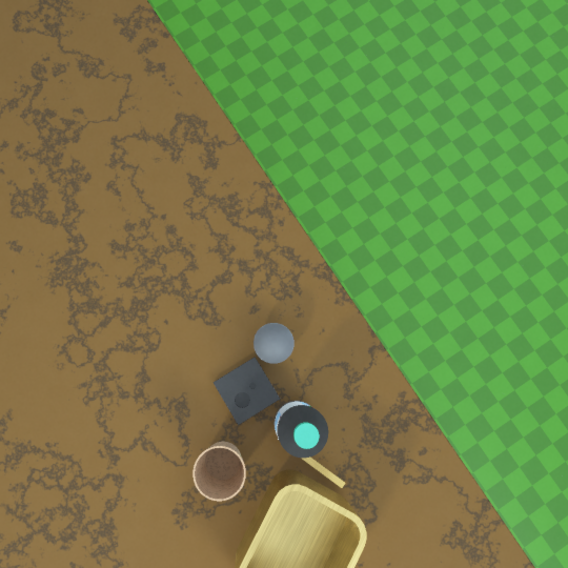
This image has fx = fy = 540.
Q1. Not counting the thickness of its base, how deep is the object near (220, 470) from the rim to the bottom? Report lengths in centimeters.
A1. around 8.8 centimeters

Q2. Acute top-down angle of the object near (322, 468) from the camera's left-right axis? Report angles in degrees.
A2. around 35°

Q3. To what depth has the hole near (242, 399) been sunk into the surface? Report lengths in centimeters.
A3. around 0.7 centimeters

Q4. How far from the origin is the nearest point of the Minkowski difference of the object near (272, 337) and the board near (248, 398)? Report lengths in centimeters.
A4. around 0.9 centimeters

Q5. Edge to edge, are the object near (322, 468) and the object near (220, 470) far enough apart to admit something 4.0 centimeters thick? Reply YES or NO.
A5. YES

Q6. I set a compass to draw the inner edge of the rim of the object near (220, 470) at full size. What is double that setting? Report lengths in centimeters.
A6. around 6.4 centimeters

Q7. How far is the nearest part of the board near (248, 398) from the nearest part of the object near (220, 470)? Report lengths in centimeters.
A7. around 2.8 centimeters

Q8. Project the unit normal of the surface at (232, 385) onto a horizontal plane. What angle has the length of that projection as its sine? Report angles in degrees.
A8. around 0°

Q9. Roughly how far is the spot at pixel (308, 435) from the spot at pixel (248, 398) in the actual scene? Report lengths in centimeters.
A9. around 16.4 centimeters

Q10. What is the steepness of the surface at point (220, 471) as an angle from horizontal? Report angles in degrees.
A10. around 0°

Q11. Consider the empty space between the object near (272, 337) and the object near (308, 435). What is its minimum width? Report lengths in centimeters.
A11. around 5.9 centimeters

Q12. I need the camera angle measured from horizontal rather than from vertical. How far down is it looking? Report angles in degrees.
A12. around 81°

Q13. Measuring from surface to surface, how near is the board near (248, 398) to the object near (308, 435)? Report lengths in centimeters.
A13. around 1.1 centimeters

